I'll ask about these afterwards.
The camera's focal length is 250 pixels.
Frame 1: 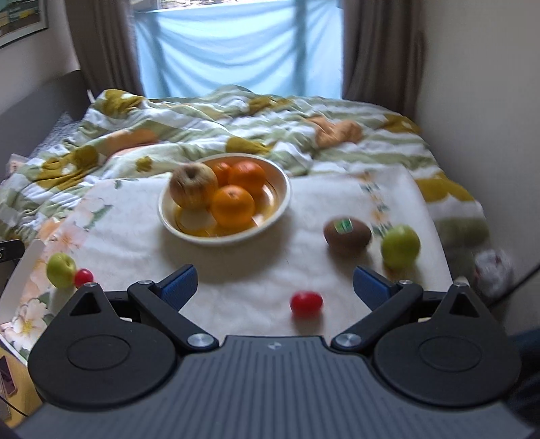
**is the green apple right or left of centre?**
Right

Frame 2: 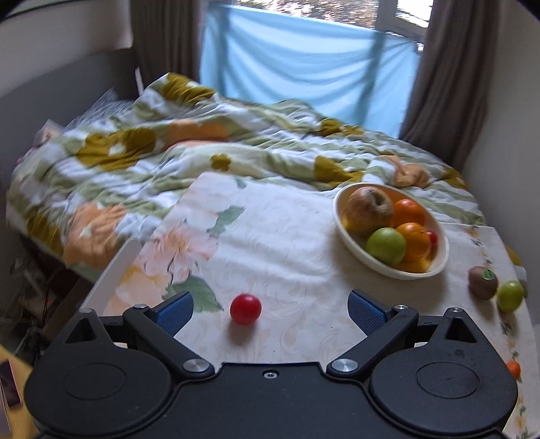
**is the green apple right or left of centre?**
Right

